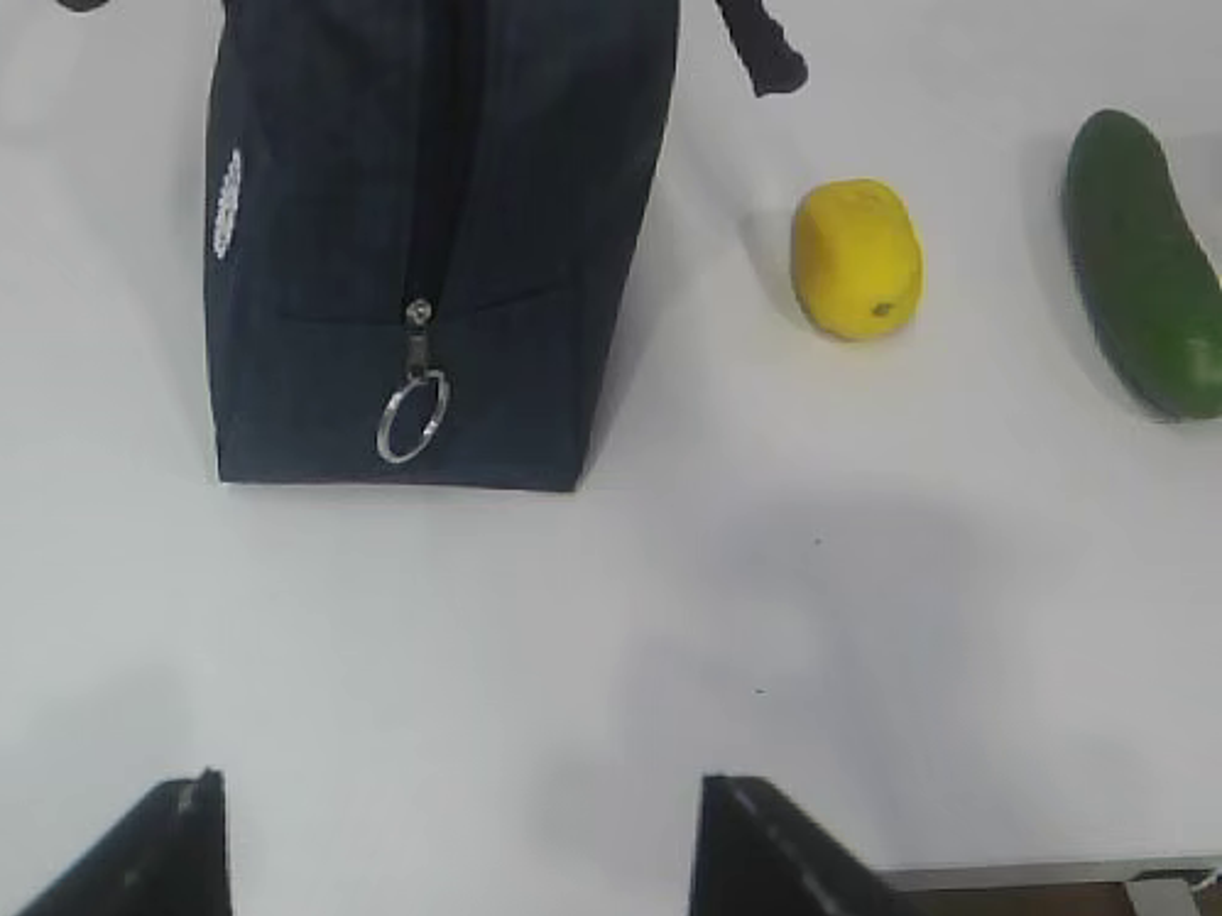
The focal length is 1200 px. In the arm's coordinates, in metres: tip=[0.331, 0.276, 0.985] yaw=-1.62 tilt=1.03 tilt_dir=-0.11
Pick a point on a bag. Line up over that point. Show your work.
Bag: pixel (429, 170)
Spot straight below the gripper: below the picture
Error right in the picture: about 0.001 m
Error up in the picture: about 0.218 m
Picture right, in the arm's axes = (cos(yaw), sin(yaw)) = (cos(-1.62), sin(-1.62)) = (-0.049, -0.999)
Picture up, in the arm's axes = (-sin(yaw), cos(yaw)) = (0.999, -0.049)
Move = error right * picture right + error up * picture up = 0.001 * (-0.049, -0.999) + 0.218 * (0.999, -0.049) = (0.218, -0.012) m
Goal = tip + move = (0.331, 0.276) + (0.218, -0.012) = (0.549, 0.264) m
Length of the move = sqrt(0.218^2 + (-0.012)^2) = 0.218 m
Lined up to begin with (within 0.02 m)? 0.218 >= 0.02, so no
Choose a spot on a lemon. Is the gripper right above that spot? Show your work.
Lemon: pixel (855, 238)
Spot straight below the gripper: below the picture
Error right in the picture: about 0.174 m
Error up in the picture: about 0.333 m
Picture right, in the arm's axes = (cos(yaw), sin(yaw)) = (cos(-1.62), sin(-1.62)) = (-0.049, -0.999)
Picture up, in the arm's axes = (-sin(yaw), cos(yaw)) = (0.999, -0.049)
Move = error right * picture right + error up * picture up = 0.174 * (-0.049, -0.999) + 0.333 * (0.999, -0.049) = (0.324, -0.190) m
Goal = tip + move = (0.331, 0.276) + (0.324, -0.190) = (0.655, 0.086) m
Length of the move = sqrt(0.324^2 + (-0.190)^2) = 0.376 m
Lined up (within 0.02 m)? 0.376 >= 0.02, so no
